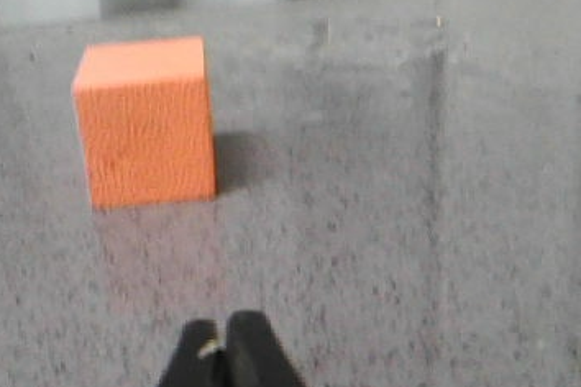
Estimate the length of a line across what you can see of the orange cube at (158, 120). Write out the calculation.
Actual size: about 5.9 cm
Edges: (79, 128), (210, 116)
Size in the image = sqrt((210 - 79)^2 + (128 - 116)^2) = 132 px
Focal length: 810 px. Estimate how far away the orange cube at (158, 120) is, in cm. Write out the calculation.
Depth = focal length * actual size / size in the image = 810 * 5.9 / 132 = 36.2 cm
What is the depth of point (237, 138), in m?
0.443
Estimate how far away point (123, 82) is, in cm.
35.4
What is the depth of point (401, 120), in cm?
44.8
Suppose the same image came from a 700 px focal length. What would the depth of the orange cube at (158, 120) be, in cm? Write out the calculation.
Depth = focal length * actual size / size in the image = 700 * 5.9 / 132 = 31.3 cm
